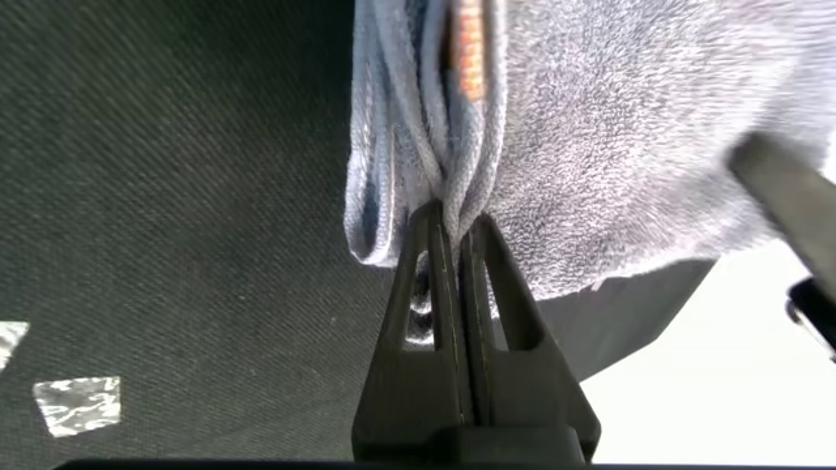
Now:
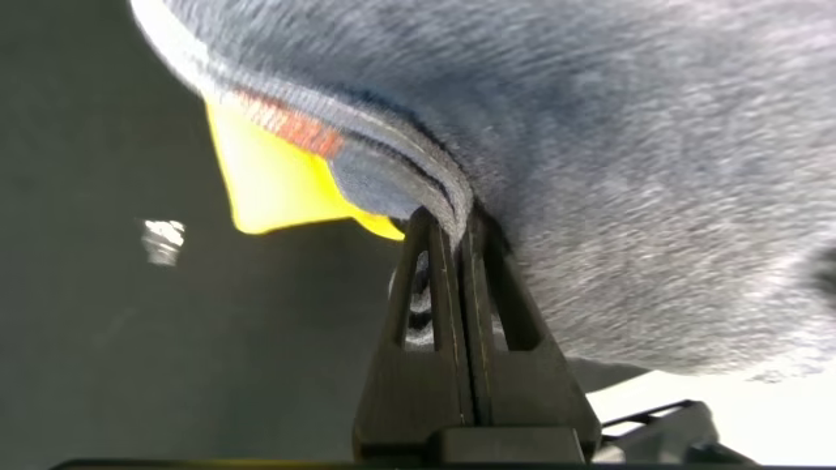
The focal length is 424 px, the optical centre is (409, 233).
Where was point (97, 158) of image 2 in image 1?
out of view
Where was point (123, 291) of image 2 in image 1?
out of view
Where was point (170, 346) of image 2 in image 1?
out of view
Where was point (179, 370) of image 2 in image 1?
out of view
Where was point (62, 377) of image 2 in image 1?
out of view
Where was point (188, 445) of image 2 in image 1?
out of view
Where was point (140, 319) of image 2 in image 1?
out of view
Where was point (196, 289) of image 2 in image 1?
out of view
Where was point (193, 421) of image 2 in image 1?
out of view
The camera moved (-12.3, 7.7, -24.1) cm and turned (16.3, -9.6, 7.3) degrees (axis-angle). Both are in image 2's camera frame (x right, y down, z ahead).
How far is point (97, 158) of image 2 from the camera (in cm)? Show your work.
In image 1: out of view, so can't triangulate
Depth by eye ≈ 22.5 cm
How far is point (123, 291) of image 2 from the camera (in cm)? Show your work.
In image 1: out of view, so can't triangulate
Depth by eye ≈ 24.7 cm
